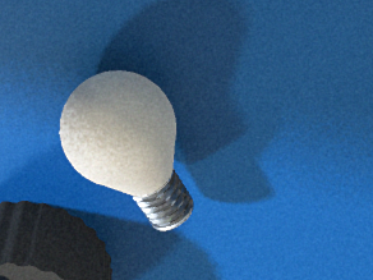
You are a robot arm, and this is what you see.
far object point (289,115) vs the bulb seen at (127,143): point (289,115)
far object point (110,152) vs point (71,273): point (71,273)
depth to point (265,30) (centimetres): 18.5
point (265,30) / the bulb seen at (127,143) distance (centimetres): 4.9
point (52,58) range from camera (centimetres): 18.7
